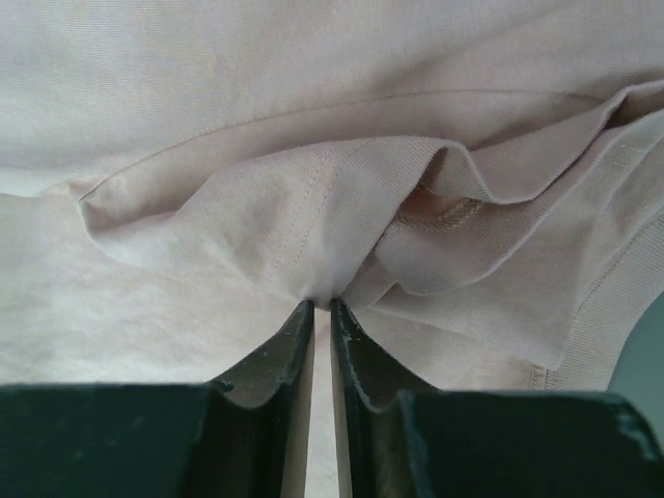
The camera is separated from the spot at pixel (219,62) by 141mm.
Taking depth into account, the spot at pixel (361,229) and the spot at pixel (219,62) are 78mm apart.
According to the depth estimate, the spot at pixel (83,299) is 211mm from the camera.
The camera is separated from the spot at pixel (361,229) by 130mm.
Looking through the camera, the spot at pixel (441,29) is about 121mm away.
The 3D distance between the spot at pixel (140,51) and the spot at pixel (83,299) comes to 131mm.
